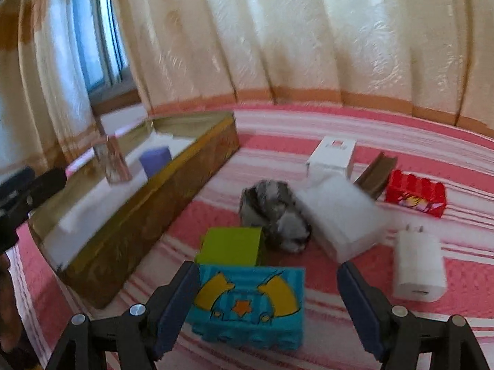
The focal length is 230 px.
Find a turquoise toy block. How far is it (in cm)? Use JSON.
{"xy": [241, 305], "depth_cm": 10.9}
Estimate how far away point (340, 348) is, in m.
0.108
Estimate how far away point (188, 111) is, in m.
0.559
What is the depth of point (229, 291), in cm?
11.6
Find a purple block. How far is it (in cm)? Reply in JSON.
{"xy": [153, 159], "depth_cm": 24.6}
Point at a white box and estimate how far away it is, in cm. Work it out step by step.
Position in the image: (333, 154)
Edge pixels: (310, 155), (353, 158)
Size in the image = √((353 − 310)² + (158 − 155)²) = 43 px
Physical size ≈ 4.4 cm
Distance from the camera = focal length × physical size ÷ size in the image = 230 × 4.4 ÷ 43 = 23.5 cm
